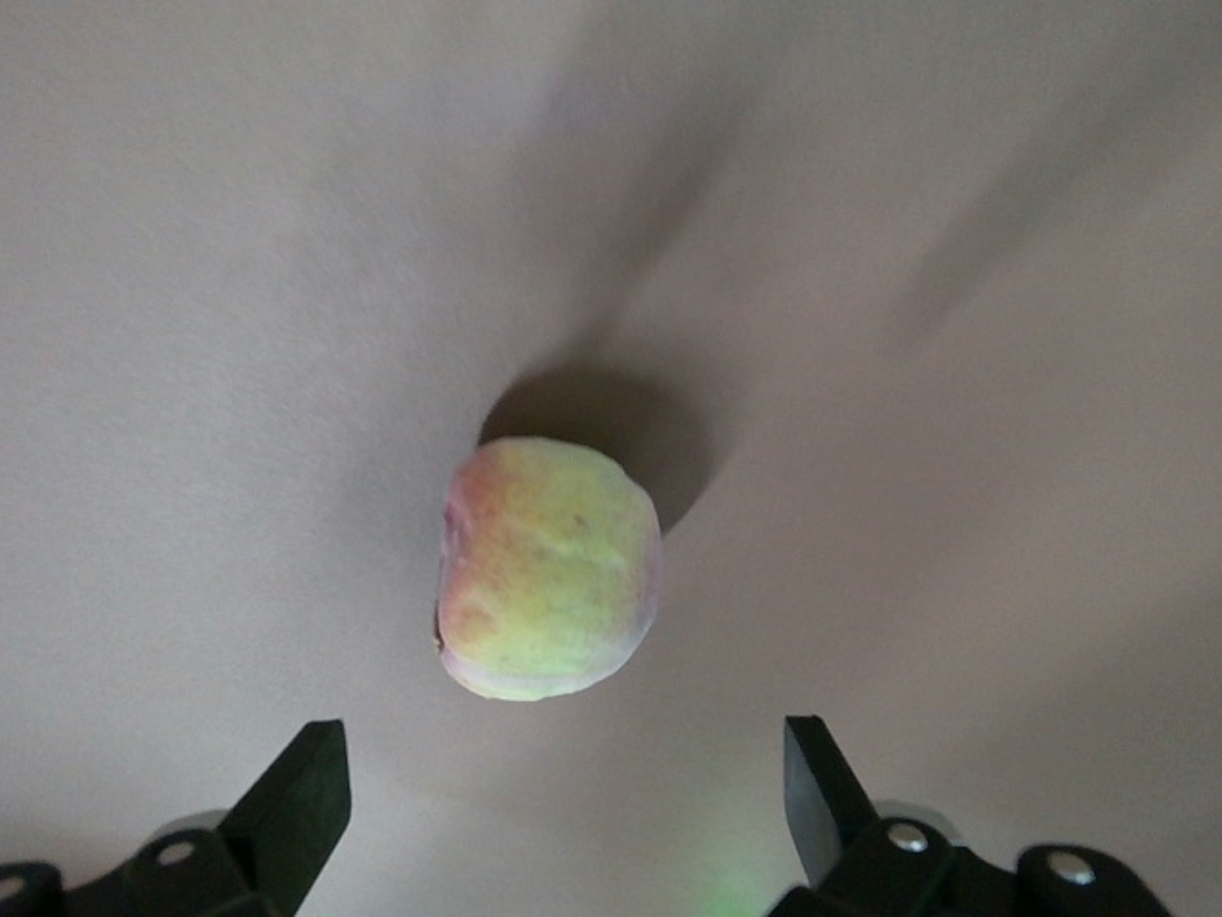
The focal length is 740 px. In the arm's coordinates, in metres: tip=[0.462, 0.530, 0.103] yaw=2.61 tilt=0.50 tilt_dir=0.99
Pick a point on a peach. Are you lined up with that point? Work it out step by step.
Peach: pixel (548, 568)
Spot straight below the gripper: (576, 607)
Gap right in the picture ≈ -0.007 m
Gap up in the picture ≈ 0.010 m
Picture right, in the arm's axes = (cos(yaw), sin(yaw)) = (cos(2.61), sin(2.61)) = (-0.862, 0.507)
Picture up, in the arm's axes = (-sin(yaw), cos(yaw)) = (-0.507, -0.862)
Move = gap right * picture right + gap up * picture up = -0.007 * (-0.862, 0.507) + 0.010 * (-0.507, -0.862) = (0.001, -0.012) m
Goal = tip + move = (0.462, 0.530) + (0.001, -0.012) = (0.463, 0.518) m
Distance to move = sqrt(0.001^2 + (-0.012)^2) = 0.012 m
Lined up (within 0.02 m)? 0.012 < 0.02, so yes
